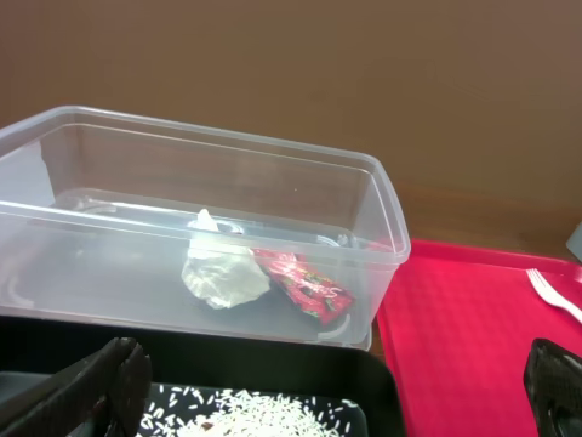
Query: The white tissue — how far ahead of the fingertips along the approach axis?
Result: 15 centimeters.
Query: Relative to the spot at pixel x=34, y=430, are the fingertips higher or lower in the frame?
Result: Higher.
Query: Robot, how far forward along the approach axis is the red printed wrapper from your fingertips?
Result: 16 centimeters.
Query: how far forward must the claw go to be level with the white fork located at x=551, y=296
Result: 28 centimeters.
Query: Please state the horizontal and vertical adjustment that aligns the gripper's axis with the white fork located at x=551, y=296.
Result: Right by 23 centimeters and down by 19 centimeters.
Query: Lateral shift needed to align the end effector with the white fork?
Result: Right by 23 centimeters.
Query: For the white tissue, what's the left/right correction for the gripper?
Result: Left by 8 centimeters.
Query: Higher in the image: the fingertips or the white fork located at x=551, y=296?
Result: The white fork located at x=551, y=296.
